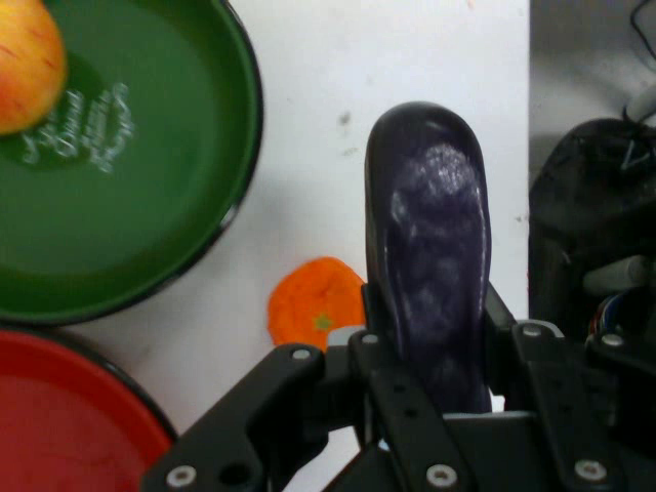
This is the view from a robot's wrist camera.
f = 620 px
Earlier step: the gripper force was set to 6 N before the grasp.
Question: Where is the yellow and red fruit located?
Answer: The yellow and red fruit is on the green dish.

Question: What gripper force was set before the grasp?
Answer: The gripper force was set to 6 N.

Question: State how much farther from the camera the point at (465, 60) is than the point at (479, 168). [cm]
Answer: 19.0 cm.

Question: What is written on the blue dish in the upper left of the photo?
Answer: The dish is green, not blue.

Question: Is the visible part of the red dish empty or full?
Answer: It appears empty.

